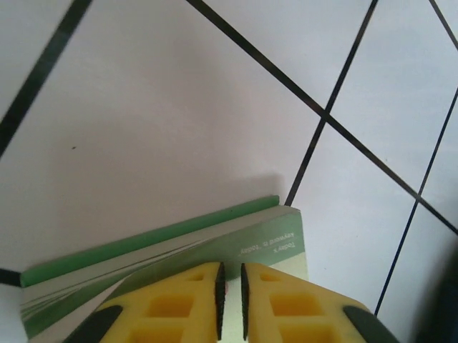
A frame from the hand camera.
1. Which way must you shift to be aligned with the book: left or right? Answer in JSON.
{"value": "right"}
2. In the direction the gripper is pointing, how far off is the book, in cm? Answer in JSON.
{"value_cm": 1.2}
